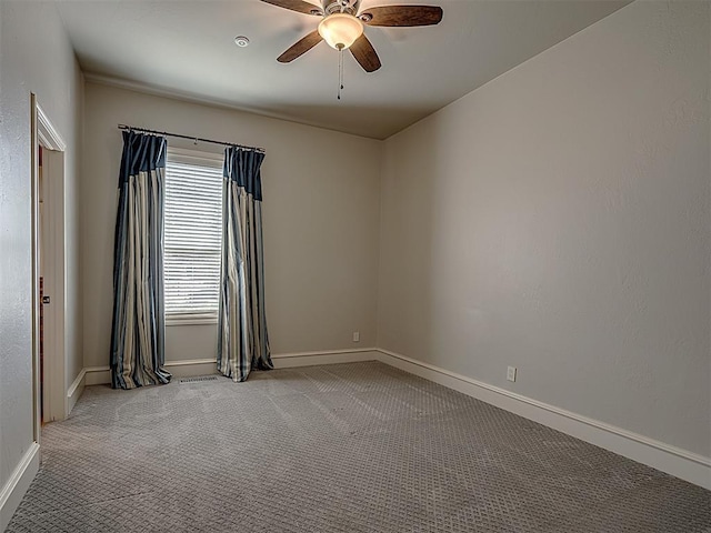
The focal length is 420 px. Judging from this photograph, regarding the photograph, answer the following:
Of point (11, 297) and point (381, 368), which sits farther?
point (381, 368)

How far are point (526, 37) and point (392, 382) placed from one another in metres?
3.21

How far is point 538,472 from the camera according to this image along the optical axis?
7.84ft

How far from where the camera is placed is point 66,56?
121 inches

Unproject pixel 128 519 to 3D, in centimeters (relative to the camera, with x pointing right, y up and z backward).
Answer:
(-102, -113, -187)

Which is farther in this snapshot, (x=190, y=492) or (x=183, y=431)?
(x=183, y=431)

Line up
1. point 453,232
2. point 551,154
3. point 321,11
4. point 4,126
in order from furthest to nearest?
point 453,232
point 551,154
point 321,11
point 4,126

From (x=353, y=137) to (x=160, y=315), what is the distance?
3.04m

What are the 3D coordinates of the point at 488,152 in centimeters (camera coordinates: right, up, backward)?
(120, 103, -376)

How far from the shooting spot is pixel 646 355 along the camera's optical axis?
255 centimetres

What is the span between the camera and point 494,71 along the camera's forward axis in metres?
3.54

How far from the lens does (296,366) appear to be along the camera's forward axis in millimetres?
4816

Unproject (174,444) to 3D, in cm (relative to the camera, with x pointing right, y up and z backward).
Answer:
(-115, -114, -266)

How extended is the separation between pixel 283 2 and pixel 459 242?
2558mm

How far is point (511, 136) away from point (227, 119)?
115 inches

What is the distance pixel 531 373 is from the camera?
3.28 m

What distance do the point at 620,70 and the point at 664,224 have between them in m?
1.07

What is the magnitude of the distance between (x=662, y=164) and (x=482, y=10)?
1480mm

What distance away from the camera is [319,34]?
2.64m

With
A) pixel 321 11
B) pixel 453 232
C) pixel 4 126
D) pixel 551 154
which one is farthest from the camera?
pixel 453 232

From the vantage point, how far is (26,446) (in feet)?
6.92

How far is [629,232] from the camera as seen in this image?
8.70 ft

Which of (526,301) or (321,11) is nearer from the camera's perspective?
(321,11)
